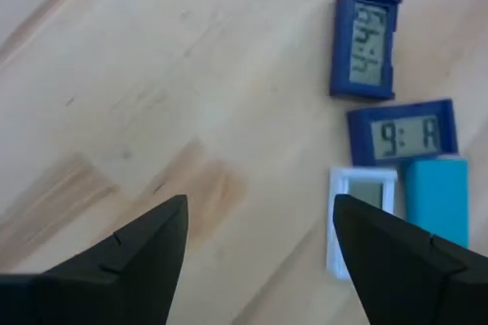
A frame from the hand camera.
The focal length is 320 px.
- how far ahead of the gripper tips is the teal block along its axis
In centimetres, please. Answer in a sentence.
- Moving straight along its axis, the tool tip reaches the level of the teal block after 6.9 cm.
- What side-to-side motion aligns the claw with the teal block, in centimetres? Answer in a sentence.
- For the fingers to line up with the teal block, the hand should shift 11.0 cm to the right.
